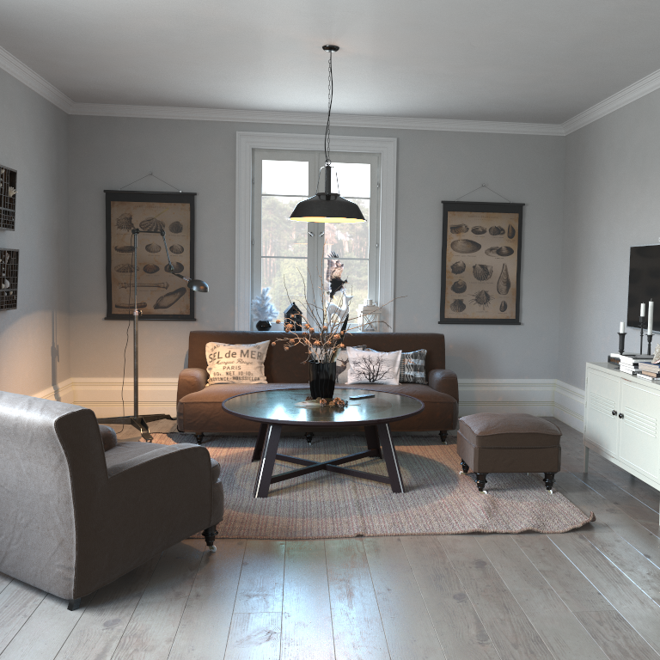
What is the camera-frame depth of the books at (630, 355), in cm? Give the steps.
Edge pixels: (609, 354), (651, 356)
Actual size across the line of sight: about 28.4 cm
Apparent size = sqrt((651 - 609)^2 + (356 - 354)^2) = 42 px
Focal length: about 760 px
Depth = focal length * actual size / apparent size = 760 * 28.4 / 42 = 513.9 cm
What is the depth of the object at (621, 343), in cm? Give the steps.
Edge pixels: (623, 321), (618, 363)
Actual size across the line of sight: about 27.0 cm
Apparent size = sqrt((623 - 618)^2 + (363 - 321)^2) = 42 px
Depth = focal length * actual size / apparent size = 760 * 27.0 / 42 = 488.6 cm
